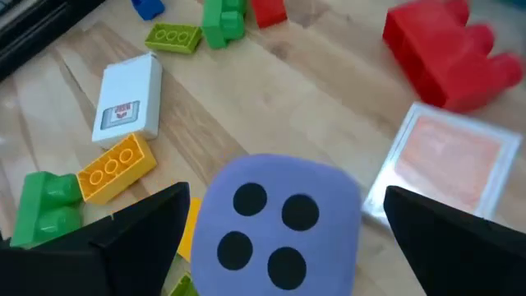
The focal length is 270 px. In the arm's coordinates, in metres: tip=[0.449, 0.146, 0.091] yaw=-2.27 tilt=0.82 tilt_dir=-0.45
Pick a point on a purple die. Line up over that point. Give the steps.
Purple die: at (274, 246)
Where the gripper would land: (297, 205)
Error right in the image ≈ -0.011 m
Error up in the image ≈ -0.017 m
Image right, in the arm's axes = (cos(yaw), sin(yaw)) = (cos(-2.27), sin(-2.27)) = (-0.644, -0.765)
Image up, in the arm's axes = (-sin(yaw), cos(yaw)) = (0.765, -0.644)
Move = error right × image right + error up × image up = -0.011 × (-0.644, -0.765) + (-0.017) × (0.765, -0.644) = (-0.006, 0.019) m
Goal = tip + move = (0.449, 0.146) + (-0.006, 0.019) = (0.443, 0.165) m
Length of the move = √((-0.006)² + 0.019²) = 0.01992 m
Lined up already (within 0.02 m)? 0.01992 < 0.02, so yes
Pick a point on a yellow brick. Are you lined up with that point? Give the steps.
Yellow brick: at (126, 161)
Where the gripper would land: (297, 205)
Error right in the image ≈ -0.155 m
Error up in the image ≈ 0.060 m
Image right, in the arm's axes = (cos(yaw), sin(yaw)) = (cos(-2.27), sin(-2.27)) = (-0.644, -0.765)
Image up, in the arm's axes = (-sin(yaw), cos(yaw)) = (0.765, -0.644)
Move = error right × image right + error up × image up = -0.155 × (-0.644, -0.765) + 0.060 × (0.765, -0.644) = (0.146, 0.080) m
Goal = tip + move = (0.449, 0.146) + (0.146, 0.080) = (0.595, 0.226) m
Length of the move = √(0.146² + 0.080²) = 0.166 m
Lined up (within 0.02 m)? 0.166 ≥ 0.02, so no
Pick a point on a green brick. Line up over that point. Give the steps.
Green brick: at (48, 217)
Where the gripper would land: (297, 205)
Error right in the image ≈ -0.220 m
Error up in the image ≈ 0.013 m (measured parallel to the ground, though from here the point appears below the landing spot)
Image right, in the arm's axes = (cos(yaw), sin(yaw)) = (cos(-2.27), sin(-2.27)) = (-0.644, -0.765)
Image up, in the arm's axes = (-sin(yaw), cos(yaw)) = (0.765, -0.644)
Move = error right × image right + error up × image up = -0.220 × (-0.644, -0.765) + 0.013 × (0.765, -0.644) = (0.152, 0.160) m
Goal = tip + move = (0.449, 0.146) + (0.152, 0.160) = (0.601, 0.306) m
Length of the move = √(0.152² + 0.160²) = 0.221 m
Lined up already (within 0.02 m)? 0.221 ≥ 0.02, so no
